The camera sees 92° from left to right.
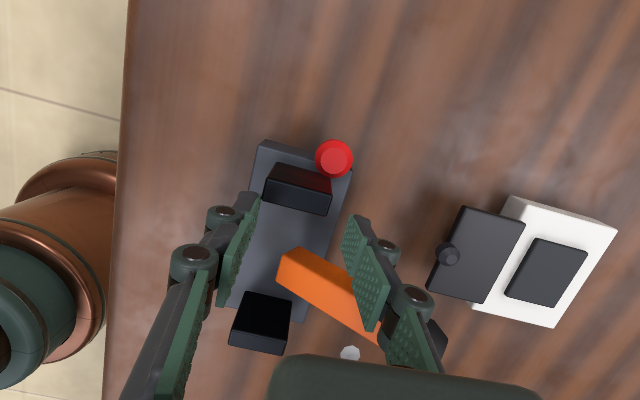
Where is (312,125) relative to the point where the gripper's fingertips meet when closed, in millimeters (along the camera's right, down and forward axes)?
(4, -78, 65)

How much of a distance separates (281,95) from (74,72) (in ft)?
3.568

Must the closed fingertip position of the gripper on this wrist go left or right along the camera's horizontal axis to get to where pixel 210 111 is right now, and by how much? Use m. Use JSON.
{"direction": "left", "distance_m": 0.073}

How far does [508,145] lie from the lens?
24.2cm

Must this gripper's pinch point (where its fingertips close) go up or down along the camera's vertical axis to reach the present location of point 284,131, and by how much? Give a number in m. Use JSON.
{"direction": "up", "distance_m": 0.073}

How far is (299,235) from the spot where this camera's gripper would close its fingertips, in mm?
64

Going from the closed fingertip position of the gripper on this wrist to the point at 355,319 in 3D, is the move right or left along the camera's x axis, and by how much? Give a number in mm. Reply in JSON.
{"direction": "right", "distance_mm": 31}

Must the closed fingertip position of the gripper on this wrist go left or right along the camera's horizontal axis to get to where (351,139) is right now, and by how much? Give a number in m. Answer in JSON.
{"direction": "right", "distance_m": 0.034}

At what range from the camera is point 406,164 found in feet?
0.809

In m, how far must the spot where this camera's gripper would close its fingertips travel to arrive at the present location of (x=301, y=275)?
0.037

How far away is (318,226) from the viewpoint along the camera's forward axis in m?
0.231

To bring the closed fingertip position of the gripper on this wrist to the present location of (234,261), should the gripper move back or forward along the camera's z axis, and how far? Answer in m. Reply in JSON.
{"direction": "back", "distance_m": 0.055}

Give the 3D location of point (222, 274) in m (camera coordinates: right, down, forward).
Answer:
(-0.037, 0.028, 0.116)

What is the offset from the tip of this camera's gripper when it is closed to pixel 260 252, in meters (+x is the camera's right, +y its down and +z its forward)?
(-0.037, 0.020, 0.068)

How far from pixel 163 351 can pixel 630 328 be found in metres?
0.422

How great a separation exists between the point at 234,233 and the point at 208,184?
136mm

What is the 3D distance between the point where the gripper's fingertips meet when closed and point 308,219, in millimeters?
59

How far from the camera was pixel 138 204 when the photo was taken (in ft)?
0.842

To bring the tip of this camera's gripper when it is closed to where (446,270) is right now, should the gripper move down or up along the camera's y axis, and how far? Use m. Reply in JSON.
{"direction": "down", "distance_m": 0.034}

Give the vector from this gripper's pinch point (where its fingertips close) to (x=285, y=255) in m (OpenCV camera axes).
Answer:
(-0.013, 0.016, 0.030)
